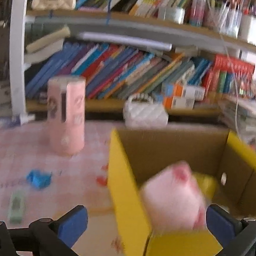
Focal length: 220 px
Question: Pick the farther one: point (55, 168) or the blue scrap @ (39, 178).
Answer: Point (55, 168).

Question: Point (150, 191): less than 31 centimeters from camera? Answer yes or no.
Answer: Yes.

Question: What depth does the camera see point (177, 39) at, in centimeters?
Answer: 82 centimeters.

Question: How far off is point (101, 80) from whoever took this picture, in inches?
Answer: 29 inches.

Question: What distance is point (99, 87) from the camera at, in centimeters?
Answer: 75 centimeters.

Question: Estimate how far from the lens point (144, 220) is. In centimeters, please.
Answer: 19 centimeters.

